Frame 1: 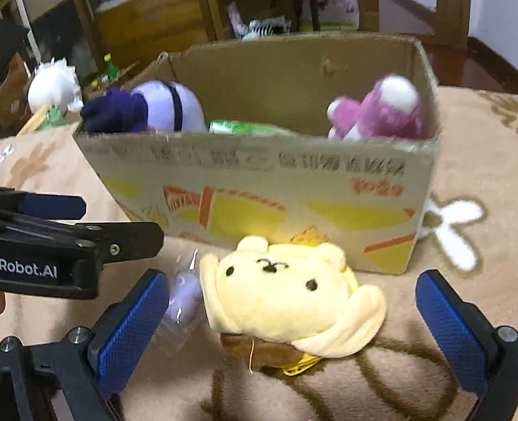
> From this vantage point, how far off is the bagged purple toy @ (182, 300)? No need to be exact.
8 inches
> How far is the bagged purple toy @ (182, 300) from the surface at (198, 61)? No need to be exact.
9 inches
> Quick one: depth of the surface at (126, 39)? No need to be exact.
49 inches
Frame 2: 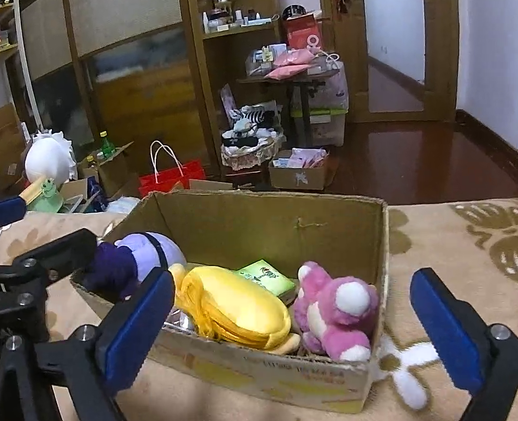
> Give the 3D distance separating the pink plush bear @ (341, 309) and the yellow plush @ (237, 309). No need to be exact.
3 inches
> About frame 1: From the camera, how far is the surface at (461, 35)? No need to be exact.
53 inches
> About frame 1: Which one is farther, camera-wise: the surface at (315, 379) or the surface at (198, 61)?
the surface at (198, 61)
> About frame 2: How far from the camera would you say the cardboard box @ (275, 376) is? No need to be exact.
6 inches
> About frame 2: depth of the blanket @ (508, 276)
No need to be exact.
9 inches
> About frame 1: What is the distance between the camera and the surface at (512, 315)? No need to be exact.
5 inches
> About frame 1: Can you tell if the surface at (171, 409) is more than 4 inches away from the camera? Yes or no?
yes
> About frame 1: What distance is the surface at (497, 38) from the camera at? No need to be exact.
42 inches
